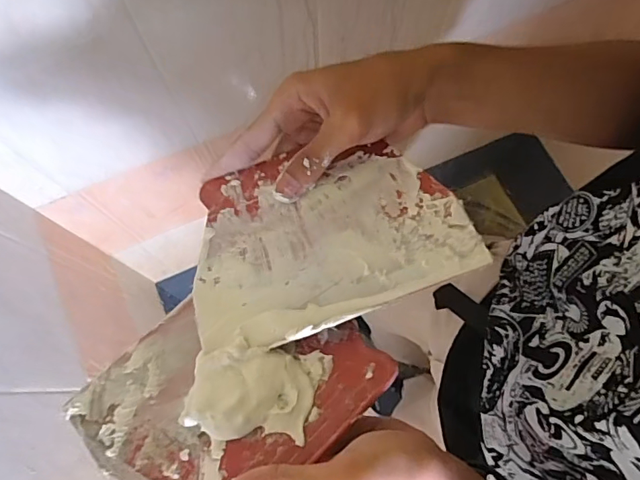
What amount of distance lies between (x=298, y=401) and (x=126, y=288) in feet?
2.56

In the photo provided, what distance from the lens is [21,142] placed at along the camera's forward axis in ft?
1.89

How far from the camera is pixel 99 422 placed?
276mm

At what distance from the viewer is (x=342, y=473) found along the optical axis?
0.23 metres

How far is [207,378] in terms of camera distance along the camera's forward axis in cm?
27.2

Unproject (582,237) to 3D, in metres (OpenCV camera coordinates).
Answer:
(0.194, -0.002, 0.352)

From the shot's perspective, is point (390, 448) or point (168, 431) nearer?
point (390, 448)

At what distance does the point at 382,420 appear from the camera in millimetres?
297

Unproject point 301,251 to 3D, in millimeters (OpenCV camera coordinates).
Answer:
(-11, 7, 296)

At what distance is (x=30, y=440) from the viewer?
1.517 feet

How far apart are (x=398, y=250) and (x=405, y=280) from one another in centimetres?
2.0

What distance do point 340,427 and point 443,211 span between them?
0.452ft

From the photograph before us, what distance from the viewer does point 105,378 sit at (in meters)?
0.29

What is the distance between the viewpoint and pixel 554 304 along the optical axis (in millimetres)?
364

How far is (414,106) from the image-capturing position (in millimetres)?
318

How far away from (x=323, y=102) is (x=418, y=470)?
22.2 centimetres

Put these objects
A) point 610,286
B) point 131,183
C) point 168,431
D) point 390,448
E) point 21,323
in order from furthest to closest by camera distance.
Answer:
point 131,183
point 21,323
point 610,286
point 168,431
point 390,448

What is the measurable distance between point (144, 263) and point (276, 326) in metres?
0.86

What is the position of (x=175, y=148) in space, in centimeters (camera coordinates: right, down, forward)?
(-22.0, -13.8, 72.1)

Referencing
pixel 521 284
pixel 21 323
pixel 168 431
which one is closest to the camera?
pixel 168 431

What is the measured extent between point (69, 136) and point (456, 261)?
0.54 meters

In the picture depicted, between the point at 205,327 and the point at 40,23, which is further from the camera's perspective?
the point at 40,23

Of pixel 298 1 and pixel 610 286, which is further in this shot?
pixel 298 1
